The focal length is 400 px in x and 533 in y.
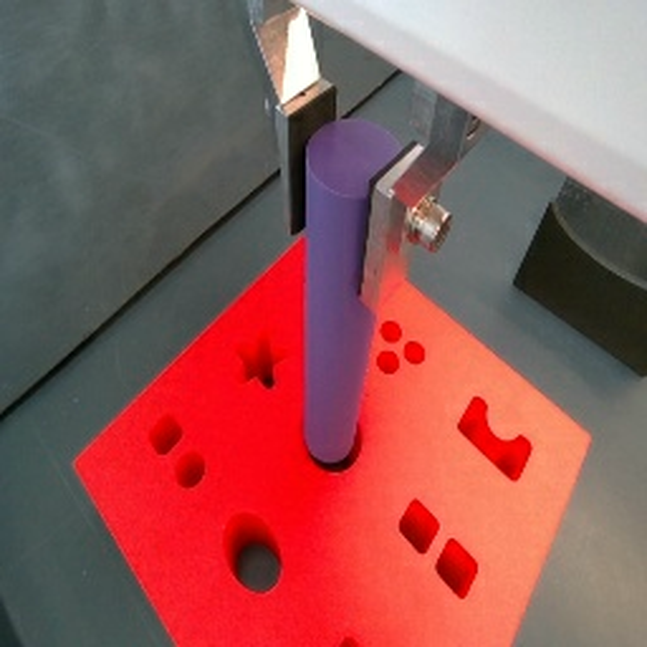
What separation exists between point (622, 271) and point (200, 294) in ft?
1.144

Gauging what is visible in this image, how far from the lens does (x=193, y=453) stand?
242 mm

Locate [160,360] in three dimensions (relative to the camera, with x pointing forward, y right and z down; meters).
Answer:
(0.328, -0.129, 0.021)

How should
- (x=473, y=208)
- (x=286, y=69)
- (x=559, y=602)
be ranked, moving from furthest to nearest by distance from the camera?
(x=473, y=208) → (x=559, y=602) → (x=286, y=69)

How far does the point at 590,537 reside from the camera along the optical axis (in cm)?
27.2

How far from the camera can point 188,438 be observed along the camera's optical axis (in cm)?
24.5

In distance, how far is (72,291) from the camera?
322 mm

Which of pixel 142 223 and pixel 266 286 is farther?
pixel 142 223

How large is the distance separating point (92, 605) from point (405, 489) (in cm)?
20.1

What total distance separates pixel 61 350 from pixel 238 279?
0.494ft

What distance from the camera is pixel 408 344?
28.2cm

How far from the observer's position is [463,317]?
1.164 ft

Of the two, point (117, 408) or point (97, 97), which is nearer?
point (117, 408)

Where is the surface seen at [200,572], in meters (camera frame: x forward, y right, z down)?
(0.210, -0.061, 0.098)

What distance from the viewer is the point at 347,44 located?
0.469 metres

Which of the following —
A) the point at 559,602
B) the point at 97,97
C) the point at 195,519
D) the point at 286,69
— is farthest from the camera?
the point at 97,97

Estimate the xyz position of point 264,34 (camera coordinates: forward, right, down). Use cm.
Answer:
(12.1, -1.6, -6.8)

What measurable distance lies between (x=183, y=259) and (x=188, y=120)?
100 millimetres

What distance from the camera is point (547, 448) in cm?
24.5

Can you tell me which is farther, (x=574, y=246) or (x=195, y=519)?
(x=574, y=246)

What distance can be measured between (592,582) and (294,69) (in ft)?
0.978

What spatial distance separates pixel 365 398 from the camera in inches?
10.20

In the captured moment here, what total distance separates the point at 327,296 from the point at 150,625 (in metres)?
0.200
